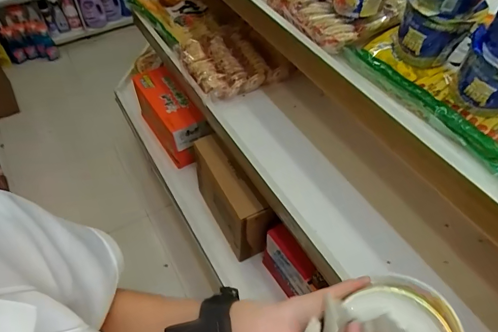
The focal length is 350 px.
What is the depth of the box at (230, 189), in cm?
116.2
